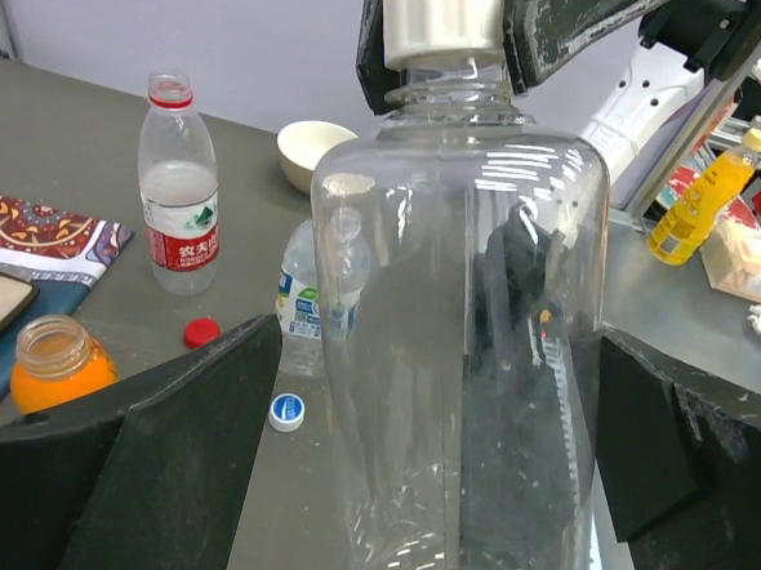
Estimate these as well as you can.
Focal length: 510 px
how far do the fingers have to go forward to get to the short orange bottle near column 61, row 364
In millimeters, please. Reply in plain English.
The remaining forward travel before the fingers are even with the short orange bottle near column 61, row 364 is 76 millimeters.
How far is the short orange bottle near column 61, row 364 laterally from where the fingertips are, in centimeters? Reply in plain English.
The TCP must translate sideways to align with the short orange bottle near column 61, row 364, by 23.7 centimeters left.
